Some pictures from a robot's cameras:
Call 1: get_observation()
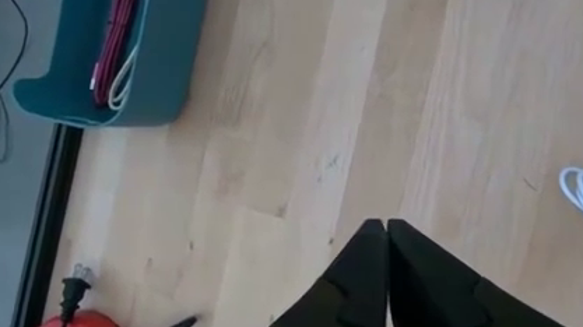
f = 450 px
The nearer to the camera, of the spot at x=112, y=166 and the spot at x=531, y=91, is the spot at x=531, y=91.
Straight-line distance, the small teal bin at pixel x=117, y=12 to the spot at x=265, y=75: 17cm.
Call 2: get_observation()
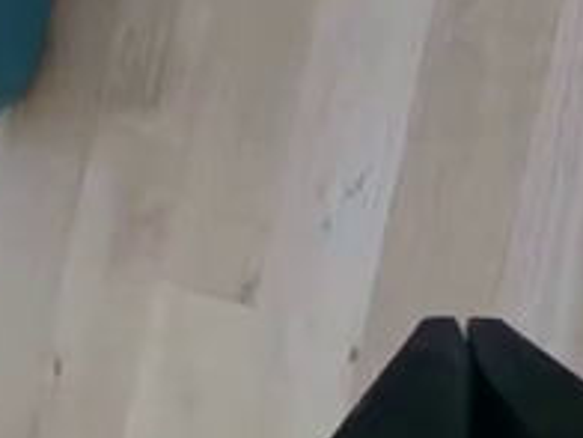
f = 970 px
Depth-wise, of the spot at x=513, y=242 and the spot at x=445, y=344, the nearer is the spot at x=445, y=344.
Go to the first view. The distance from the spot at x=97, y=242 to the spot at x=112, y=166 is 8cm.
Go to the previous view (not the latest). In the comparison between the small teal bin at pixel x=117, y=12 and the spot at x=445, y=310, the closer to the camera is the spot at x=445, y=310.
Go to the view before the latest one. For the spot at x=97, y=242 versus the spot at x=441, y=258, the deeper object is the spot at x=97, y=242.
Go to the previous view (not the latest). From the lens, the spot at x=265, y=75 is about 40cm away.
